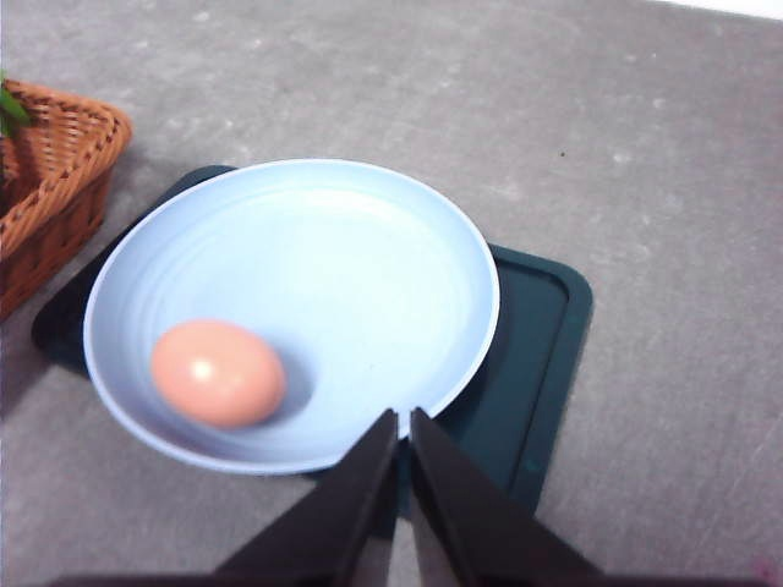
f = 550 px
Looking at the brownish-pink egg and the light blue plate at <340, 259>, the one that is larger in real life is the light blue plate.
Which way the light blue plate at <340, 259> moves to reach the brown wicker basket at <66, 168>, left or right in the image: left.
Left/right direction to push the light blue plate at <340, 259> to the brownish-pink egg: left.
